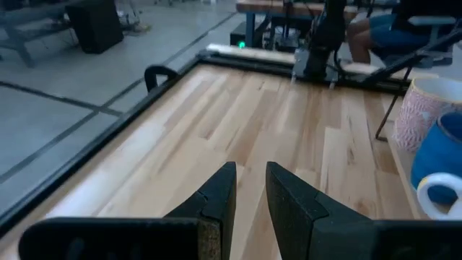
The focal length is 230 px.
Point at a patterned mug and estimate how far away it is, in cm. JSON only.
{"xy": [434, 94], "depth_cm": 35.6}
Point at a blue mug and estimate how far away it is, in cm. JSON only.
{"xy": [438, 155], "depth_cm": 29.1}
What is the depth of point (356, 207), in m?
0.360
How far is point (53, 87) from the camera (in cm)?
239.6
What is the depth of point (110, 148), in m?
0.459
